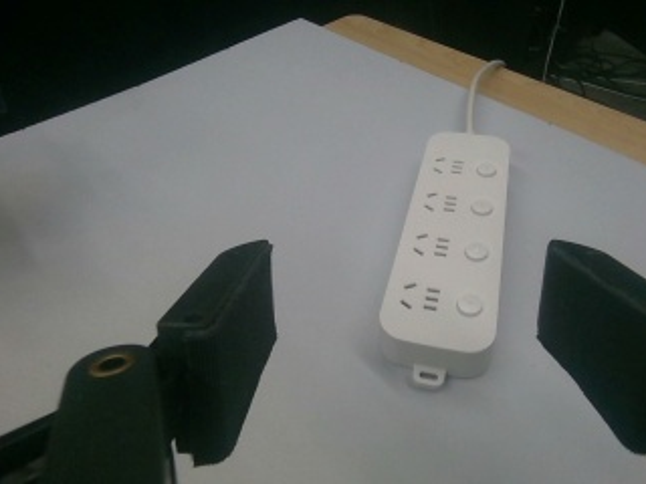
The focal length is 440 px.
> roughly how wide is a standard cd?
a standard cd is about 12 centimetres across.
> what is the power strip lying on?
the power strip is lying on a flat, pale tabletop.
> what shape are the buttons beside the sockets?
round
> How much distance separates the camera from the surface at (463, 198)? In inches, please. Leave out the unit.
12.2
> Estimate depth: the surface at (103, 232). In inches, please. Leave out the unit.
14.8
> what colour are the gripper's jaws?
very dark, nearly black
> Looking at this photo, what's the depth of the white power strip @ (451, 259)? In inches, please. Leave out the unit.
10.8
> Could you estimate how far the surface at (249, 432) is from the camera? In inches, please. Leave out the unit.
9.9
